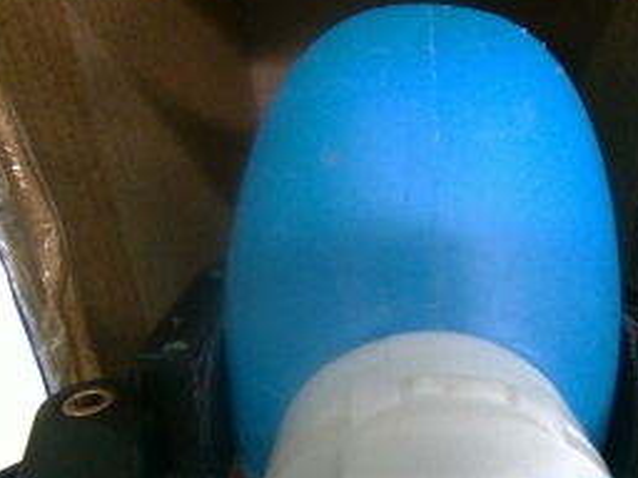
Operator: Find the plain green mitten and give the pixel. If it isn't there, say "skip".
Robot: skip
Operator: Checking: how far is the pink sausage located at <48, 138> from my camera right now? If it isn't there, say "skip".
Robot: skip
